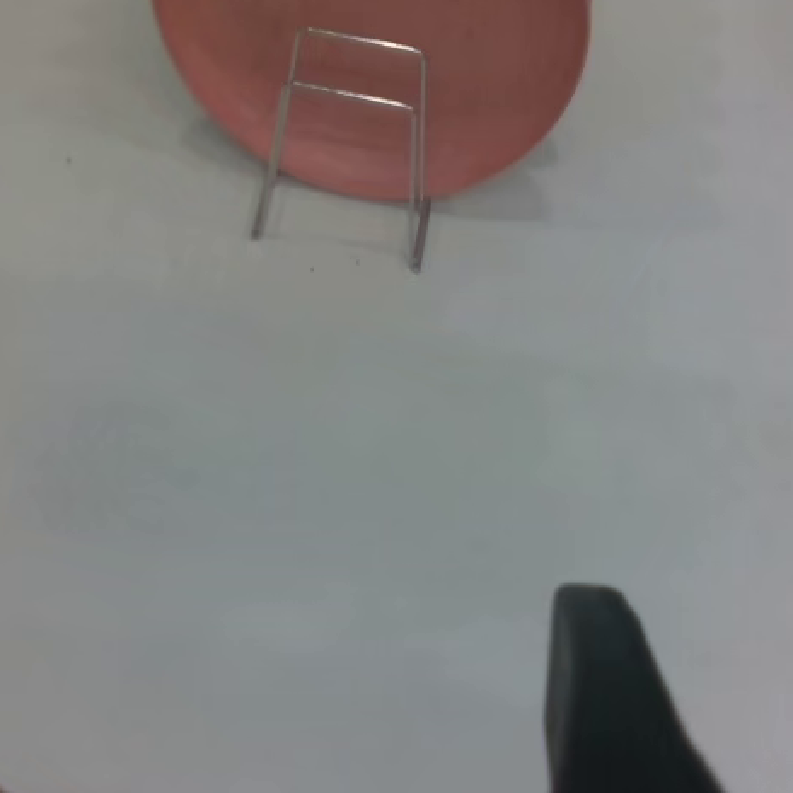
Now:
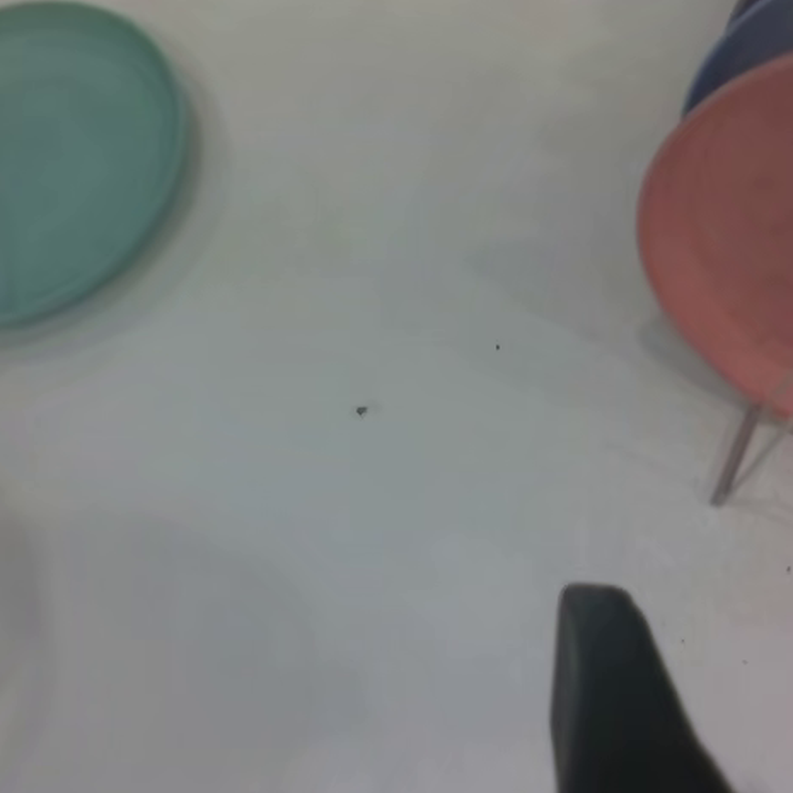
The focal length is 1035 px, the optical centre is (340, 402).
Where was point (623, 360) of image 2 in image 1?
[173, 157]
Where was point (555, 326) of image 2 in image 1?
[116, 139]
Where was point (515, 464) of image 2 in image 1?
[101, 235]
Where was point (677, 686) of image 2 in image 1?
[247, 356]
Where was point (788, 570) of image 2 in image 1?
[310, 272]
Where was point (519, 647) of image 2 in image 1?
[125, 355]
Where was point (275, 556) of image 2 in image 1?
out of view
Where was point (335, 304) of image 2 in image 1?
out of view
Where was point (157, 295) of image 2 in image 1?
out of view
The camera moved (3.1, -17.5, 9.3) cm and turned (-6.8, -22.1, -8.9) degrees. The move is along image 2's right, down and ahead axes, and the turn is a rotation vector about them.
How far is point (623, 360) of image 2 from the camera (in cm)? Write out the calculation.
Same point in image 1: (173, 157)
Lens distortion: small
Corrected for the turn = (173, 157) rotated by (6.8, 22.1, 8.9) degrees = (631, 23)
Parallax in y = 23 - 360 = -337 px
Pixels from centre = 23 - 402 = -379 px
Depth = (focal length · move down - pixels from centre · move ahead) / parallax = (1035 · (-17.5) - (-379) · 9.3) / (-337) = (-18112.5 - (-3524.7)) / (-337) = -14587.8 / (-337) = 43.3 cm
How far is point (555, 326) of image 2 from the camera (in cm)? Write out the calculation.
Same point in image 1: (116, 139)
Lens distortion: small
Corrected for the turn = (116, 139) rotated by (6.8, 22.1, 8.9) degrees = (574, 1)
Parallax in y = 1 - 326 = -325 px
Pixels from centre = 1 - 402 = -401 px
Depth = (focal length · move down - pixels from centre · move ahead) / parallax = (1035 · (-17.5) - (-401) · 9.3) / (-325) = (-18112.5 - (-3729.3)) / (-325) = -14383.2 / (-325) = 44.3 cm
